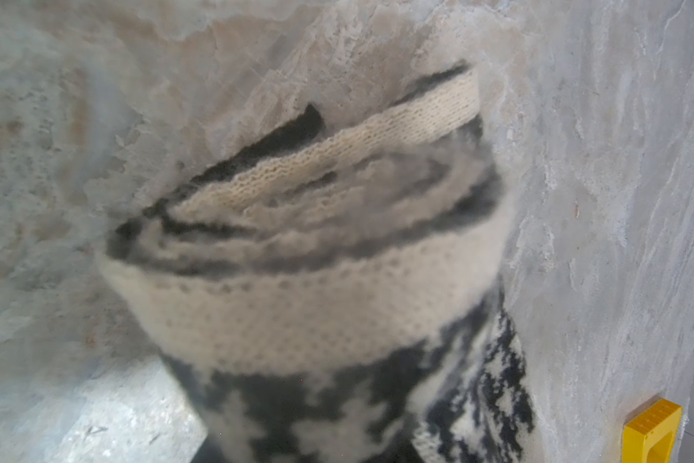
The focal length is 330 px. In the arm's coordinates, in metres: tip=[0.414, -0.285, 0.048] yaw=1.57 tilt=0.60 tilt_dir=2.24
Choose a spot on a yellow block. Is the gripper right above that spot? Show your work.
Yellow block: at (649, 437)
Spot straight below the gripper: (269, 348)
Error right in the image ≈ 0.372 m
Error up in the image ≈ -0.169 m
Image right, in the arm's axes = (cos(yaw), sin(yaw)) = (cos(1.57), sin(1.57)) = (0.001, 1.000)
Image up, in the arm's axes = (-sin(yaw), cos(yaw)) = (-1.000, 0.001)
Move = error right × image right + error up × image up = 0.372 × (0.001, 1.000) + (-0.169) × (-1.000, 0.001) = (0.169, 0.372) m
Goal = tip + move = (0.414, -0.285) + (0.169, 0.372) = (0.583, 0.087) m
Length of the move = √(0.169² + 0.372²) = 0.409 m
Lined up (within 0.02 m)? 0.409 ≥ 0.02, so no
